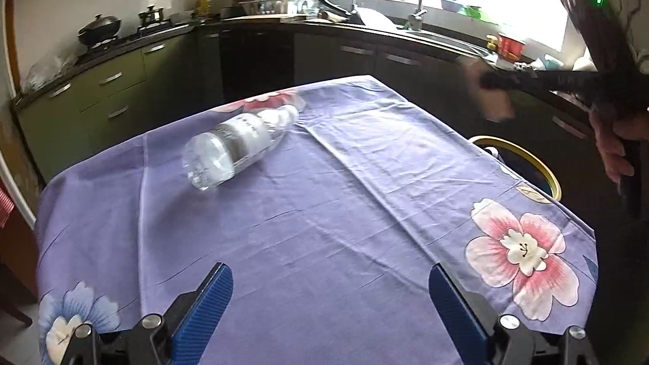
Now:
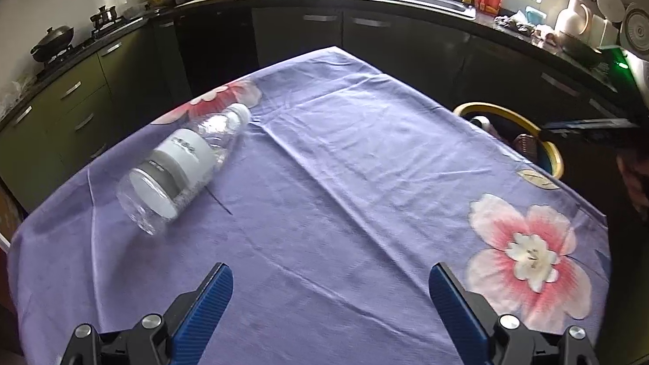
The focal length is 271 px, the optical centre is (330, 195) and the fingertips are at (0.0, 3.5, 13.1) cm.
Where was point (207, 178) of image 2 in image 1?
[260, 155]
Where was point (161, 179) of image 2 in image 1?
[227, 144]
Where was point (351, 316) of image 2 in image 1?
[371, 266]
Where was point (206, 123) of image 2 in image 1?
[261, 116]
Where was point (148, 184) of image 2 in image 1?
[216, 146]
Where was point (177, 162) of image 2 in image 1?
[242, 134]
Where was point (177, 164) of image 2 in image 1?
[242, 136]
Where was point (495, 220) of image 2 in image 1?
[492, 217]
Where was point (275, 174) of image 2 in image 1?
[316, 162]
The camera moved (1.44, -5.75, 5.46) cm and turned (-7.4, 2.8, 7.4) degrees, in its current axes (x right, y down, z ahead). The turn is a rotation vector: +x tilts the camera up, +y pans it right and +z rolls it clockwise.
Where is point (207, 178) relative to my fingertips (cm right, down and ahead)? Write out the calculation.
Same point in image 1: (260, 155)
Lens distortion: small
Without the rotation = (260, 155) rotated by (7.4, -2.8, -7.4) degrees = (237, 128)
Disparity in y = 128 - 178 = -50 px
Pixels from centre = 128 - 195 = -67 px
Depth = (focal length × move down - pixels from centre × move ahead) / disparity = (271 × (-5.75) - (-67) × 5.46) / (-50) = (-1558.25 - (-365.82)) / (-50) = -1192.43 / (-50) = 23.8 cm
Right of the camera ≈ -11.7 cm
Down from the camera ≈ -1.6 cm
From the fingertips = (right, down, depth) - fingertips = (-11.7, -1.6, 23.8) - (0.0, 3.5, 13.1) = (-11.7, -5.1, 10.7) cm
Is that point where the fingertips would close? no
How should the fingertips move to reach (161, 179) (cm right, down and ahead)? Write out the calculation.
Same point in image 1: (227, 144)
Lens distortion: large, but it has little effect on this depth
Without the rotation = (227, 144) rotated by (7.4, -2.8, -7.4) degrees = (200, 121)
Disparity in y = 121 - 179 = -58 px
Pixels from centre = 121 - 195 = -74 px
Depth = (focal length × move down - pixels from centre × move ahead) / disparity = (271 × (-5.75) - (-74) × 5.46) / (-58) = (-1558.25 - (-404.04)) / (-58) = -1154.21 / (-58) = 19.9 cm
Right of the camera ≈ -14.5 cm
Down from the camera ≈ -1.4 cm
From the fingertips = (right, down, depth) - fingertips = (-14.5, -1.4, 19.9) - (0.0, 3.5, 13.1) = (-14.5, -4.9, 6.8) cm
Is that point where the fingertips would close? no
